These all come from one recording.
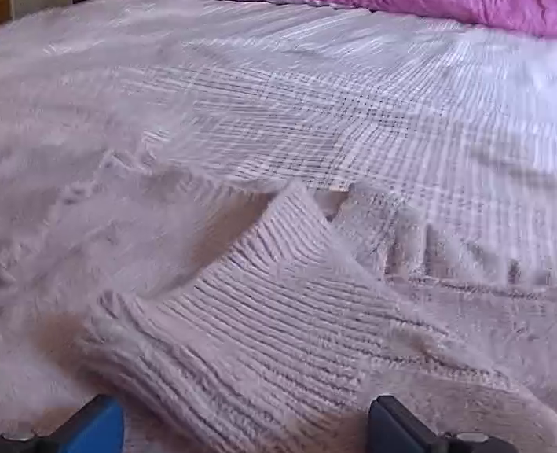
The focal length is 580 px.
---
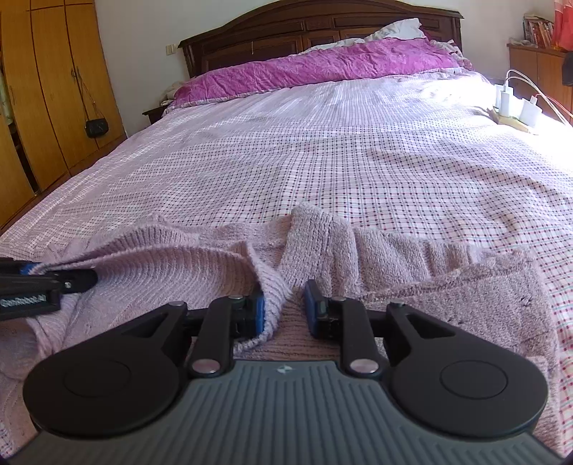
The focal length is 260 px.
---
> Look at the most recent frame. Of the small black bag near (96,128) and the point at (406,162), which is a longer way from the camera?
small black bag near (96,128)
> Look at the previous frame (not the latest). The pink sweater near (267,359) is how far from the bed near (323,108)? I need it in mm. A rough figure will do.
381
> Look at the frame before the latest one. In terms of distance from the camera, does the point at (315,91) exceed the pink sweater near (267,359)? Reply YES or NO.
YES
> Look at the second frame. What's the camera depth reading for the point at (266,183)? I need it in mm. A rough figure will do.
274
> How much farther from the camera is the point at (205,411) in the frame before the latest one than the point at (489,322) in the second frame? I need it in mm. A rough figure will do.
47
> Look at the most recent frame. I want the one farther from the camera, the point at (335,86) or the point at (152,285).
point at (335,86)
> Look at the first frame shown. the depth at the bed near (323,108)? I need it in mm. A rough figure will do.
508
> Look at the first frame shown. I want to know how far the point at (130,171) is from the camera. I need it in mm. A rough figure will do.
349
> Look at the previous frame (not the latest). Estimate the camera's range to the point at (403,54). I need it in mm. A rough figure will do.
861
